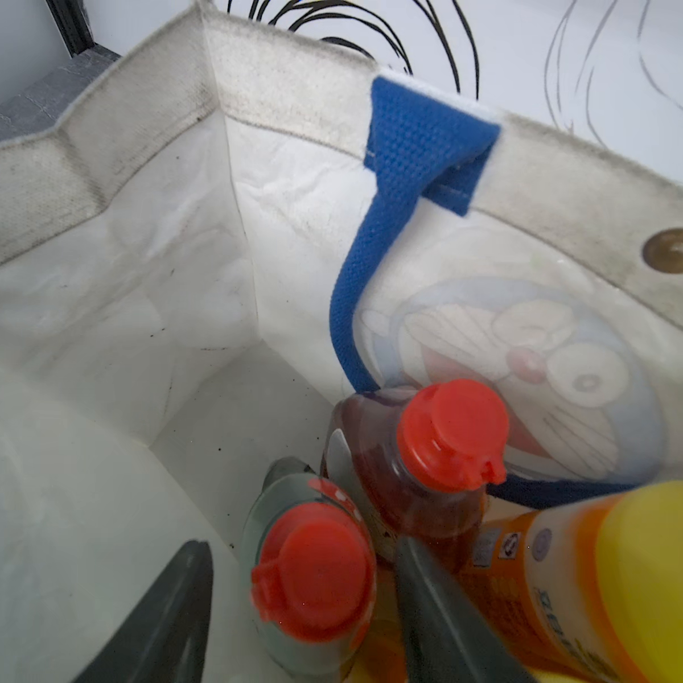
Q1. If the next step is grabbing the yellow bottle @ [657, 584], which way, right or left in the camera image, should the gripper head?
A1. right

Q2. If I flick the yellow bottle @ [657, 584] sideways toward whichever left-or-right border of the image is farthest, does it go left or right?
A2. left

